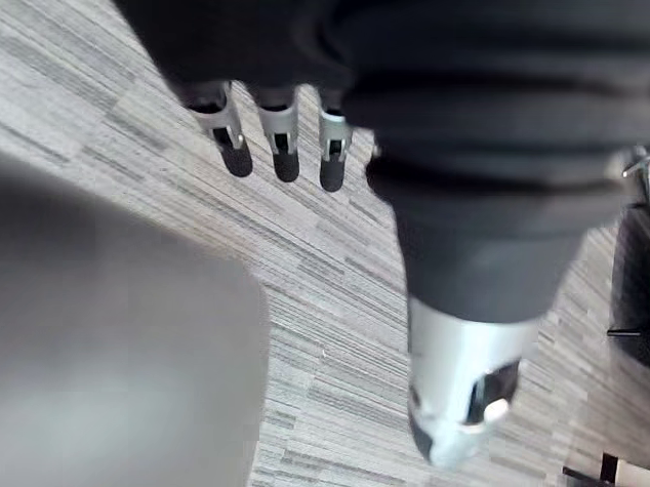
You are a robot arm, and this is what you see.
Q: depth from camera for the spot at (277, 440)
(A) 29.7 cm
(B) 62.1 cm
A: (B)
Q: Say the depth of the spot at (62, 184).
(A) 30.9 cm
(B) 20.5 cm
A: (B)
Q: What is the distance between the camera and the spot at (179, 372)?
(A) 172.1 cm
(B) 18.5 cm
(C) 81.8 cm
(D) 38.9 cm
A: (B)
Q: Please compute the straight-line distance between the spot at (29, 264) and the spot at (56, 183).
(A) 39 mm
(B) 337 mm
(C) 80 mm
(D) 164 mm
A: (C)
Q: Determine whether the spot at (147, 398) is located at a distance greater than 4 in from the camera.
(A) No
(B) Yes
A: (B)
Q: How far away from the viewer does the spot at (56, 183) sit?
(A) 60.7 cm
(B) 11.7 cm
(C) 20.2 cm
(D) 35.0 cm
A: (C)
